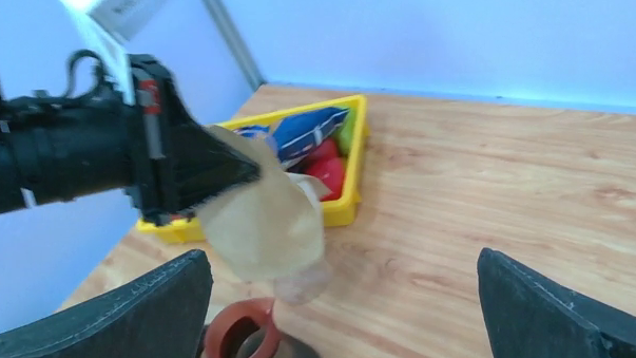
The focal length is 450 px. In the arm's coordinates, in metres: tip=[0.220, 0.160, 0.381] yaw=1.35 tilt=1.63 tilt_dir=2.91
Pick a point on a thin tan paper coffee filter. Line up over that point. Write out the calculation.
Thin tan paper coffee filter: at (261, 220)
Where the gripper would land: below the image
Offset right in the image ~ -0.103 m
Offset up in the image ~ 0.144 m
Image right, in the arm's axes = (cos(yaw), sin(yaw)) = (cos(1.35), sin(1.35)) = (0.219, 0.976)
Image up, in the arm's axes = (-sin(yaw), cos(yaw)) = (-0.976, 0.219)
Move = offset right * image right + offset up * image up = -0.103 * (0.219, 0.976) + 0.144 * (-0.976, 0.219) = (-0.163, -0.069) m
New position = tip + move = (0.220, 0.160) + (-0.163, -0.069) = (0.057, 0.091) m
Distance to move = sqrt((-0.163)**2 + (-0.069)**2) = 0.177 m
Lined up to begin with (within 0.02 m)? 0.177 >= 0.02, so no
